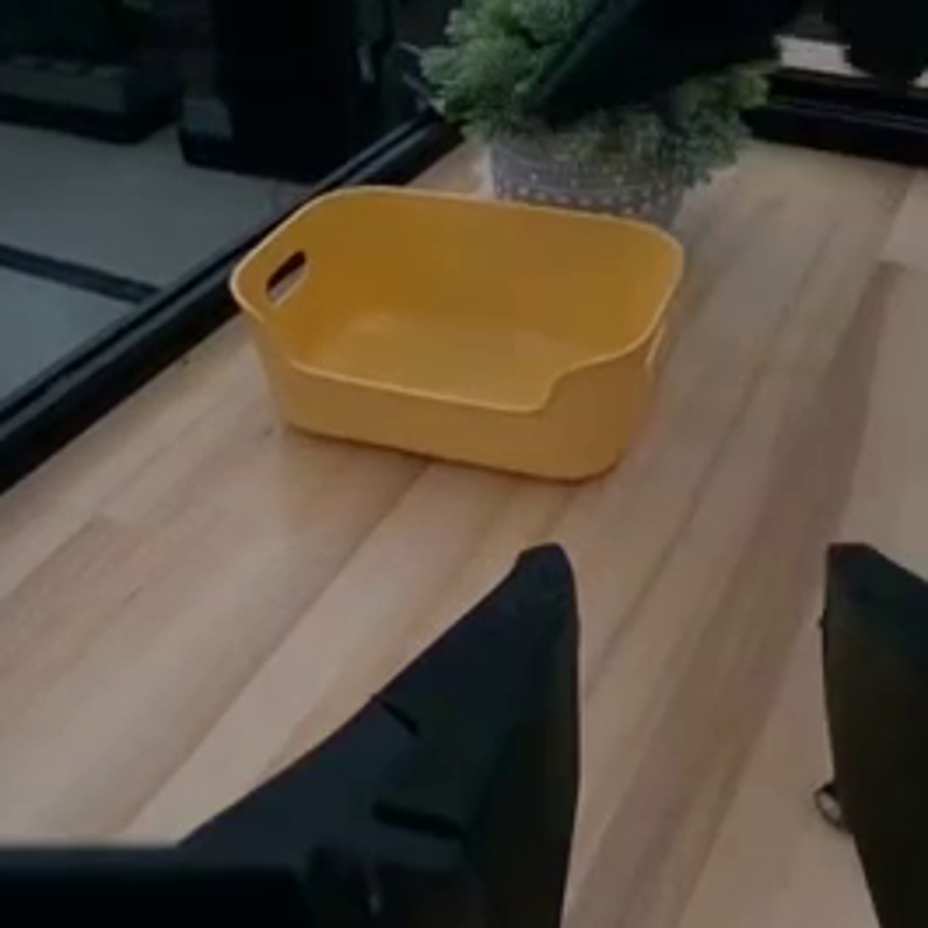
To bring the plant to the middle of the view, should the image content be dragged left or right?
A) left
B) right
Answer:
A
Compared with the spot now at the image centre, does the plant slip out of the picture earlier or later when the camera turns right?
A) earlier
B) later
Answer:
B
